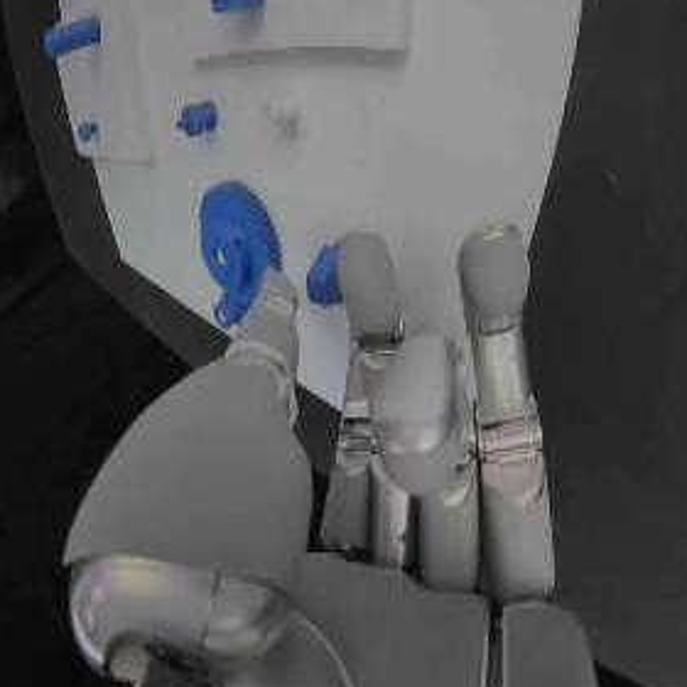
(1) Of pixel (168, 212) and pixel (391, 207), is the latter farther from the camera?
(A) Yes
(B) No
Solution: B
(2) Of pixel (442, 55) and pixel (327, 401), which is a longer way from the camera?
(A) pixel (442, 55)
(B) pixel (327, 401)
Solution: B
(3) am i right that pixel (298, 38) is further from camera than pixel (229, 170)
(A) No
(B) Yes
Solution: A
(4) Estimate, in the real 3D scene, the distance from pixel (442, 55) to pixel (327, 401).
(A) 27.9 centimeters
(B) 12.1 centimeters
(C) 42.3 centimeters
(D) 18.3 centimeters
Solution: D
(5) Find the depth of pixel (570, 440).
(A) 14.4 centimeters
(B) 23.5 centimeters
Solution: A
